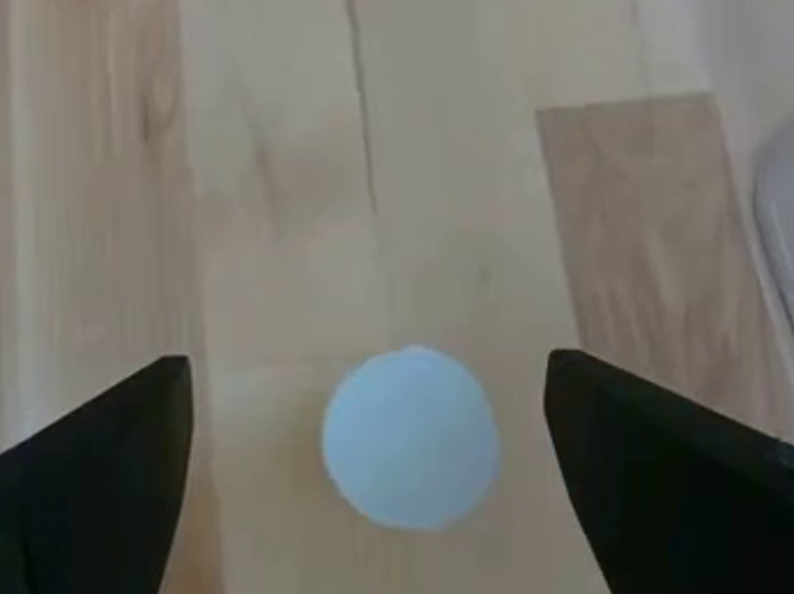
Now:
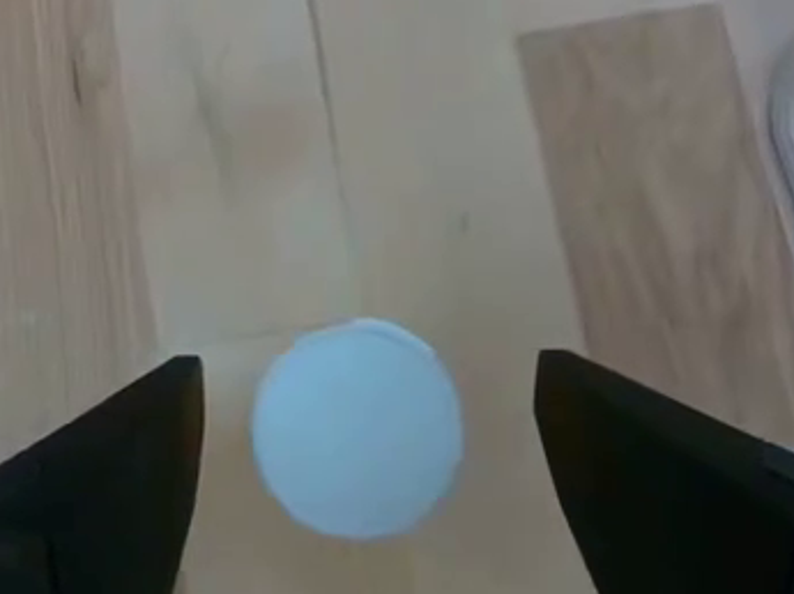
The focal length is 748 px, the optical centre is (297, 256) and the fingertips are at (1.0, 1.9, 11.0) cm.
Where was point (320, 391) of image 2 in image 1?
[383, 401]
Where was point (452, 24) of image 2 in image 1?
[479, 97]
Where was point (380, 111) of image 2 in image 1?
[415, 171]
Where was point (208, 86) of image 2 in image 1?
[265, 141]
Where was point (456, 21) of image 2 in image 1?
[483, 95]
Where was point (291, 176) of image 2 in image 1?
[334, 222]
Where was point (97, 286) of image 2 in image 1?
[157, 306]
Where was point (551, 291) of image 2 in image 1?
[559, 331]
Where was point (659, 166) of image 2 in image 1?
[656, 232]
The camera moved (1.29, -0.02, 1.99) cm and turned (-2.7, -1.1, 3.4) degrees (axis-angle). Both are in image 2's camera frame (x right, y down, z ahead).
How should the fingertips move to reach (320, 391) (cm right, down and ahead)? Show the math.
Same point in image 1: (383, 401)
Lens distortion: small
Without the rotation = (383, 401) rotated by (2.7, 1.1, -3.4) degrees = (404, 359)
Disparity in x = 404 - 320 = 84 px
Pixels from centre = 404 - 297 = 107 px
Depth = (focal length · move right - pixels from centre · move ahead) / disparity = (748 · 1.29 - 107 · 1.99) / 84 = (964.92 - 212.93) / 84 = 751.99 / 84 = 9.0 cm
Right of the camera = (x - centre x) · depth / focal length = (320 - 297) · 9.0 / 748 = 0.3 cm
Down from the camera = (y - centre y) · depth / focal length = (391 - 256) · 9.0 / 748 = 1.6 cm
Offset = (right, down, depth) - fingertips = (0.3, 1.6, 9.0) - (1.0, 1.9, 11.0) = (-0.7, -0.3, -2.0) cm
Between the fingers? yes
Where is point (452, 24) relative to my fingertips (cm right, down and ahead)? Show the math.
Same point in image 1: (479, 97)
Lens distortion: small
Without the rotation = (479, 97) rotated by (2.7, 1.1, -3.4) degrees = (486, 48)
Disparity in x = 486 - 452 = 34 px
Pixels from centre = 486 - 297 = 189 px
Depth = (focal length · move right - pixels from centre · move ahead) / disparity = (748 · 1.29 - 189 · 1.99) / 34 = (964.92 - 376.11) / 34 = 588.81 / 34 = 17.3 cm
Right of the camera = (x - centre x) · depth / focal length = (452 - 297) · 17.3 / 748 = 3.6 cm
Down from the camera = (y - centre y) · depth / focal length = (24 - 256) · 17.3 / 748 = -5.4 cm
Offset = (right, down, depth) - fingertips = (3.6, -5.4, 17.3) - (1.0, 1.9, 11.0) = (2.6, -7.3, 6.3) cm
Between the fingers? no
